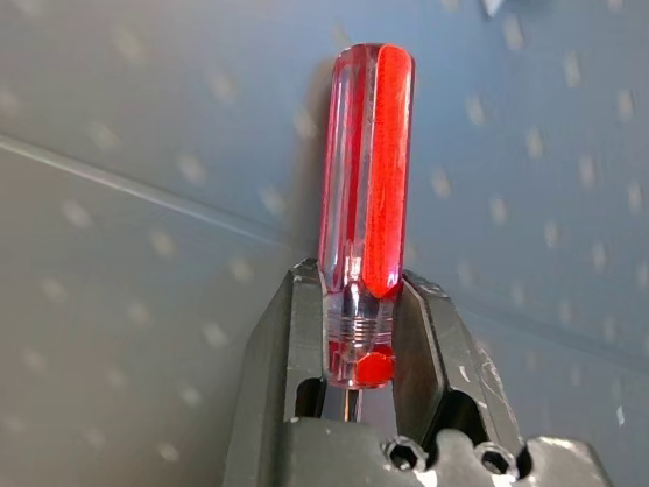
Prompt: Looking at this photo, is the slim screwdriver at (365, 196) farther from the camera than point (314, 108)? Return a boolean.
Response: false

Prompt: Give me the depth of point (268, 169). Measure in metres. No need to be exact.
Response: Estimated at 0.15 metres.

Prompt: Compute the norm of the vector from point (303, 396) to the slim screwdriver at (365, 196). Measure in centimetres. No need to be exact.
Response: Approximately 6 centimetres.

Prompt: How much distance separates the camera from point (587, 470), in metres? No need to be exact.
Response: Approximately 0.06 metres.

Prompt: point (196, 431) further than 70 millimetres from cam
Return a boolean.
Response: true

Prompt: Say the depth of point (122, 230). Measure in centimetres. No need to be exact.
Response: The camera is 14 centimetres from point (122, 230).

